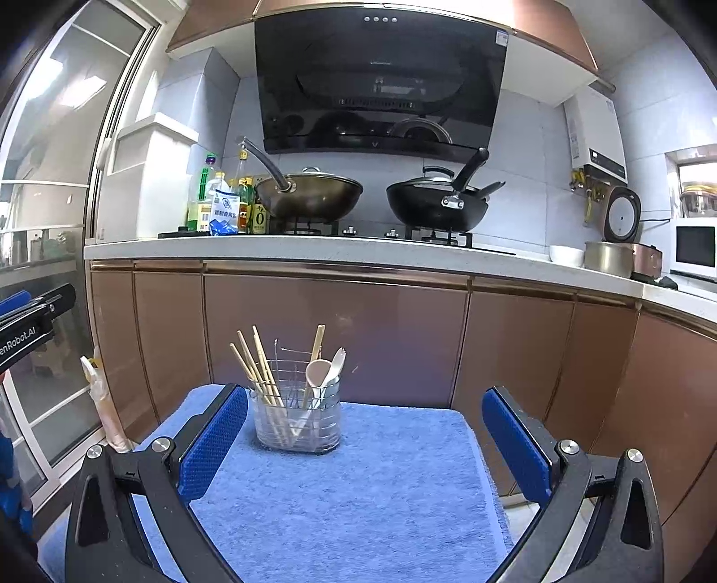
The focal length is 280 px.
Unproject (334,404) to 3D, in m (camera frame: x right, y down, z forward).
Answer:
(-0.046, 0.147, 0.393)

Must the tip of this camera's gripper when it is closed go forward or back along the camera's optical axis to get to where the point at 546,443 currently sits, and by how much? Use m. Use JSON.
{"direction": "back", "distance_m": 0.063}

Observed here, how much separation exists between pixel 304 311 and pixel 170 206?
552 mm

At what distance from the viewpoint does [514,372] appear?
554mm

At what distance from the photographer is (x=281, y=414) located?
1.242 feet

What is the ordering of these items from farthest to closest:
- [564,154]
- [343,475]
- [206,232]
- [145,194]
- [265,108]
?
1. [564,154]
2. [265,108]
3. [206,232]
4. [145,194]
5. [343,475]

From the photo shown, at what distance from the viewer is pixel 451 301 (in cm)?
52.3

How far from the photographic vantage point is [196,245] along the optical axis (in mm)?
508

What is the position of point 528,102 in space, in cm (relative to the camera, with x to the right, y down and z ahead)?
(78.5, -97.8, 87.7)

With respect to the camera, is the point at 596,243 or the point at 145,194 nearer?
the point at 145,194

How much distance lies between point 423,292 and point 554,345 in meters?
0.358

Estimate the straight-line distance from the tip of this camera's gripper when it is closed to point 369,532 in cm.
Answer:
27.2

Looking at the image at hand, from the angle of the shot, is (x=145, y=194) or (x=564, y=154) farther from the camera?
(x=564, y=154)

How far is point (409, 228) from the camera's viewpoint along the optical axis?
2.620ft

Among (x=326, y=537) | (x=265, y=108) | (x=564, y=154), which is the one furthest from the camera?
(x=564, y=154)

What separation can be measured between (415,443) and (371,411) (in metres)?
0.126

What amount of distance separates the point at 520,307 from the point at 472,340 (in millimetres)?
128

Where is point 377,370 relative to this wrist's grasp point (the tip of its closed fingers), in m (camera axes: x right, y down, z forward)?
(0.025, 0.097, 0.429)

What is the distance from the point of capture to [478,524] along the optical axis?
25.4 centimetres

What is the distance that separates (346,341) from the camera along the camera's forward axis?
54.6 centimetres

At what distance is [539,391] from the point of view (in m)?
0.563

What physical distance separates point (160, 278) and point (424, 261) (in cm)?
60.7

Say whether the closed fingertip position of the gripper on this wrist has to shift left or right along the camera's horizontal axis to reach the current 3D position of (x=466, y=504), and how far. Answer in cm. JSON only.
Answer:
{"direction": "right", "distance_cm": 14.1}

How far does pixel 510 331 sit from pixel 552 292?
0.138m

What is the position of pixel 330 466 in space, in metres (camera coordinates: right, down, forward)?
(-0.053, 0.248, 0.373)

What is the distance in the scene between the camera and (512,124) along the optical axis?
0.915 metres

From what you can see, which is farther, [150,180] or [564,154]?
[564,154]
